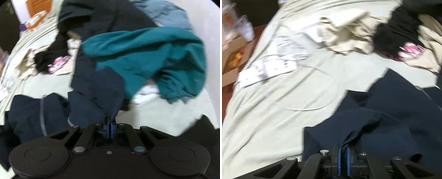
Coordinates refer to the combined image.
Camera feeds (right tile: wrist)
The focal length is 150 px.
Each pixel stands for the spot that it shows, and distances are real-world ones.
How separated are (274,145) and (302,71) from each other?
0.25m

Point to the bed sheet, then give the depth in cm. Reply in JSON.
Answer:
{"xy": [275, 114], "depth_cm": 42.5}

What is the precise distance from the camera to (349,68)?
50.9cm

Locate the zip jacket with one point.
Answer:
[408, 118]

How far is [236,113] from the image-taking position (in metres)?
0.44

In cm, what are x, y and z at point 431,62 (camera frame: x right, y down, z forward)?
(36.4, -11.3, 47.8)

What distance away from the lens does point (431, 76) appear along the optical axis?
455mm

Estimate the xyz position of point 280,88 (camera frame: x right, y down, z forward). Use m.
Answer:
(-0.167, -0.005, 0.475)

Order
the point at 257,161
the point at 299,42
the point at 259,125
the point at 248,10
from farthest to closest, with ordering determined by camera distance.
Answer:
the point at 248,10, the point at 299,42, the point at 259,125, the point at 257,161

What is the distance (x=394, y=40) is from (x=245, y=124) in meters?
0.58

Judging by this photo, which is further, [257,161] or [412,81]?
[412,81]

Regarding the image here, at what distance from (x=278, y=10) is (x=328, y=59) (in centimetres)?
150.1

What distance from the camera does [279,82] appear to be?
1.606 feet

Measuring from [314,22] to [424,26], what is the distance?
0.51 metres

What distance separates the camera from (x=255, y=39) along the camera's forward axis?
1679mm

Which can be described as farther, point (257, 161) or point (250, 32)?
point (250, 32)

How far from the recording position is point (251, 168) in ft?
1.11

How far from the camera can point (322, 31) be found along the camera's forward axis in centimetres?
52.2

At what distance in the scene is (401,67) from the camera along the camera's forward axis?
1.622 feet
